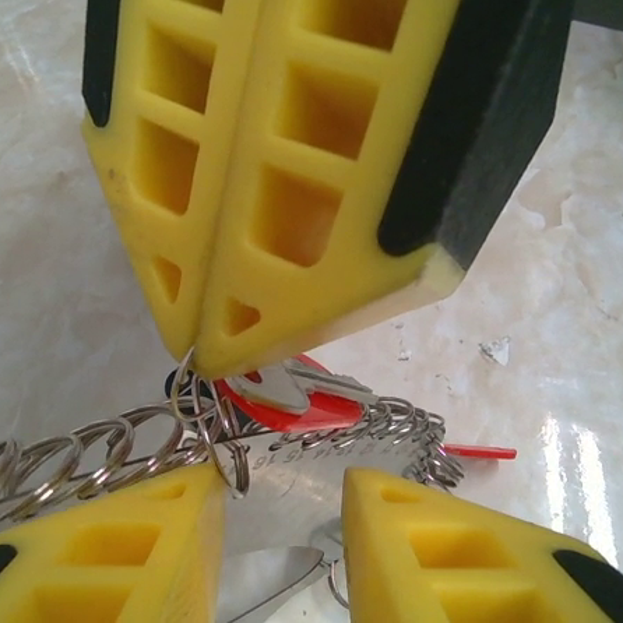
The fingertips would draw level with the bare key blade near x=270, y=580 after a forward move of 0.06 metres.
